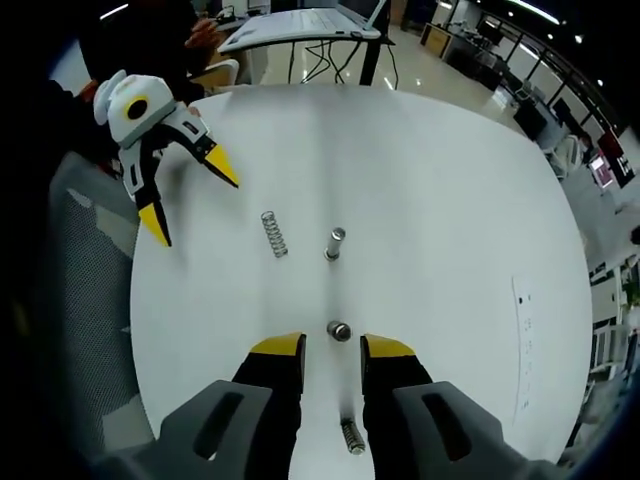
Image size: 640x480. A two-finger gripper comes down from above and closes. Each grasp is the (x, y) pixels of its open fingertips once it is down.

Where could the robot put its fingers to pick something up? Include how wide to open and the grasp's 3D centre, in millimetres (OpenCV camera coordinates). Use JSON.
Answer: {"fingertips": [[307, 239], [360, 249]], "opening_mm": 52, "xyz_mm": [6, 0, 206]}

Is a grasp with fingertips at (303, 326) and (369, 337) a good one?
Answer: Yes

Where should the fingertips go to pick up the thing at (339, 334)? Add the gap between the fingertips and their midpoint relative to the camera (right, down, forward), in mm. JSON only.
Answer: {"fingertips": [[328, 348], [346, 312]], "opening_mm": 37, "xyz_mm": [8, 77, 178]}

